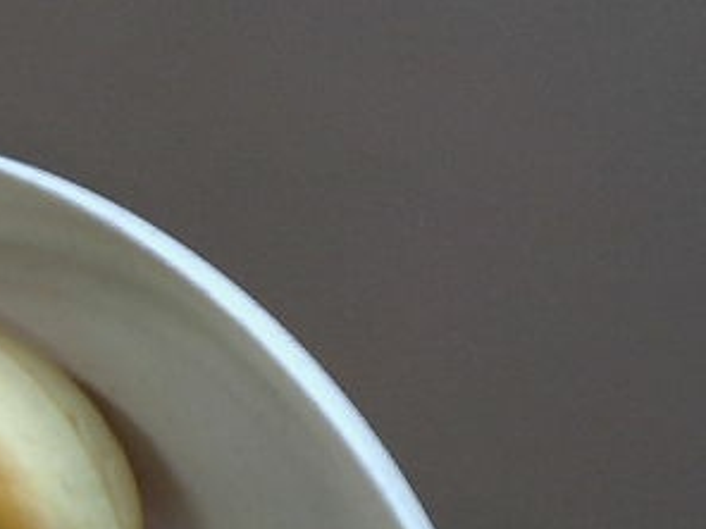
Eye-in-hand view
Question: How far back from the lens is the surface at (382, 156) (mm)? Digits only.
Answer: 290

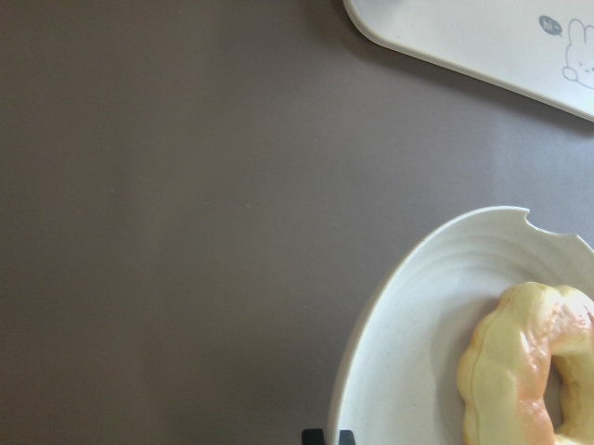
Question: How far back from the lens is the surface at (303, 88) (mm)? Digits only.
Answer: 281

